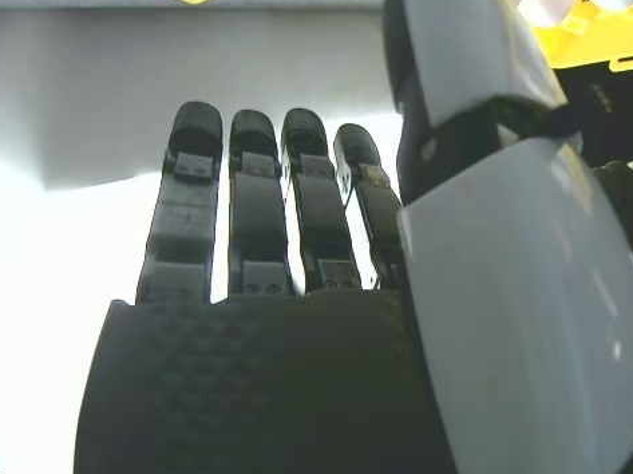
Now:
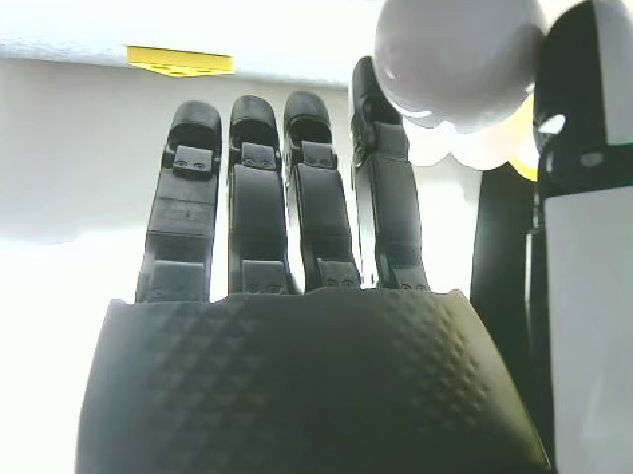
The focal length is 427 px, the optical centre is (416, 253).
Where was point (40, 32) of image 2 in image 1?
out of view
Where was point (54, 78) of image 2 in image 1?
[89, 23]
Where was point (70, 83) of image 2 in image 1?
[104, 27]
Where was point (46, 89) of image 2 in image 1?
[84, 34]
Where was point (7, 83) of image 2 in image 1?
[50, 32]
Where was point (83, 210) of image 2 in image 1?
[132, 147]
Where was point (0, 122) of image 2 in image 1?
[50, 69]
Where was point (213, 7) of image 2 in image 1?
out of view
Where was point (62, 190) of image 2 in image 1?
[111, 129]
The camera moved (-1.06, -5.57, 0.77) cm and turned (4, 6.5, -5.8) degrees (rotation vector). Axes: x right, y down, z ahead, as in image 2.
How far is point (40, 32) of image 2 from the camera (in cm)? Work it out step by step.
Match in image 1: out of view, so can't triangulate
Depth by eye ≈ 20.7 cm
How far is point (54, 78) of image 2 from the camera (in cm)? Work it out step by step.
Match in image 1: (89, 23)
Lens distortion: too large to triangulate
Depth by eye ≈ 27.7 cm
